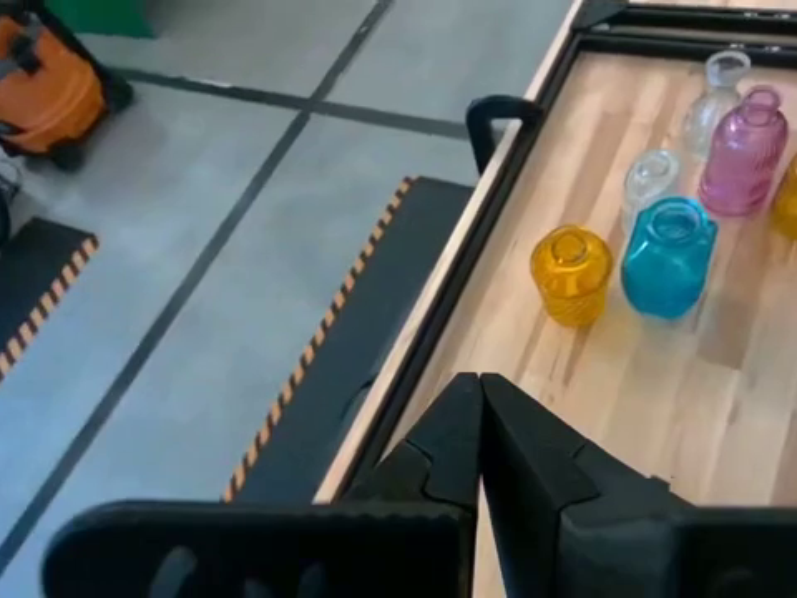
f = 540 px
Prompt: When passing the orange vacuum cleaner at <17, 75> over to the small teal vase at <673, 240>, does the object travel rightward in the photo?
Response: Yes.

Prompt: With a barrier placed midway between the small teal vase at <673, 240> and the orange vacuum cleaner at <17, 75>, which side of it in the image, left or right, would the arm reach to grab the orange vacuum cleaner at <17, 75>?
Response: Left.

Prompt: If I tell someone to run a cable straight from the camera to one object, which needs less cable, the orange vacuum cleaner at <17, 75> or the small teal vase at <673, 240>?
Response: The small teal vase.

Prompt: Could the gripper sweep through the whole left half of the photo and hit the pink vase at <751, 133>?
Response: No.

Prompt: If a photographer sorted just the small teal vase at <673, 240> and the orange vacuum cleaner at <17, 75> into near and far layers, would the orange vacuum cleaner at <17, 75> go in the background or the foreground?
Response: The background.

